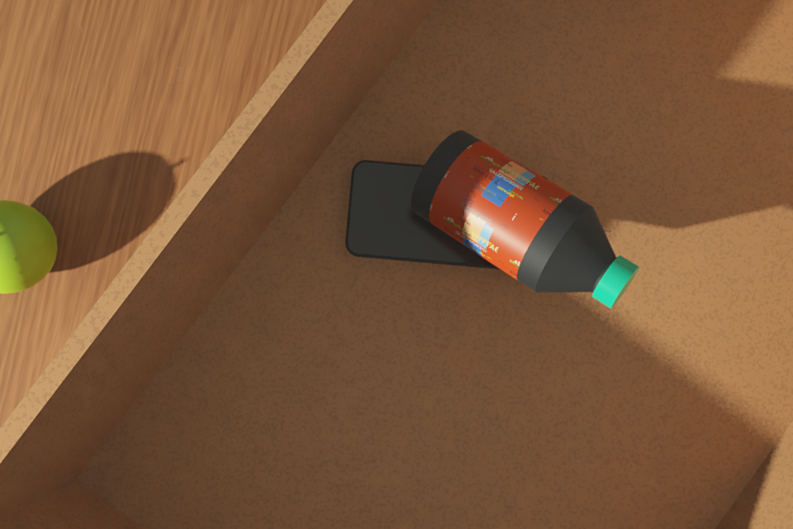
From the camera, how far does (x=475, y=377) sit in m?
0.514

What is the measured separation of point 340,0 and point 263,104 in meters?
0.064

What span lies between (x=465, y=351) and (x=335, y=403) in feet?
0.324

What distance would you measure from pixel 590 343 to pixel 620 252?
68 mm

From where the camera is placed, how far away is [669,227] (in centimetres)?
51.9

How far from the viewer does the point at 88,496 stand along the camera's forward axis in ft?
1.639

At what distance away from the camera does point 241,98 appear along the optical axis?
1.727 ft

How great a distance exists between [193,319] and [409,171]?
183 mm

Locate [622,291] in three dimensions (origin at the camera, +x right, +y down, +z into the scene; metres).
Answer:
(0.135, 0.016, 0.433)

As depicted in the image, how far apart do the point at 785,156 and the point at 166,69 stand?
0.450 m

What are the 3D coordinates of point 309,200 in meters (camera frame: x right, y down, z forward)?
(-0.062, -0.046, 0.520)

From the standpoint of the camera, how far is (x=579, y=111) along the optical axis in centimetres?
52.3

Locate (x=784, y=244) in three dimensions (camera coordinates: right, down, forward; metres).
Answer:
(0.276, -0.014, 0.518)

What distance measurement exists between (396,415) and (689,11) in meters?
0.359

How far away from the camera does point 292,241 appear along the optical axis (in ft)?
1.702

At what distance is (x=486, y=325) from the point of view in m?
0.516

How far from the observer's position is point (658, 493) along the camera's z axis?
0.511 meters

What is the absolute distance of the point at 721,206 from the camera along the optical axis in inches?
20.46
